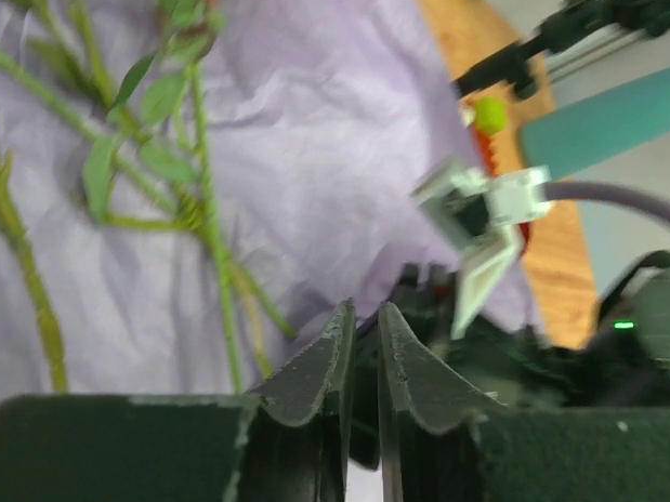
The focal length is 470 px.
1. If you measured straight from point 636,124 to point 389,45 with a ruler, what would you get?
16.7 in
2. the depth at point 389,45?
12.9 in
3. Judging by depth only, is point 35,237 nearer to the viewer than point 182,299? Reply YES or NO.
YES
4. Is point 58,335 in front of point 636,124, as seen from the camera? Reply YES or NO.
YES
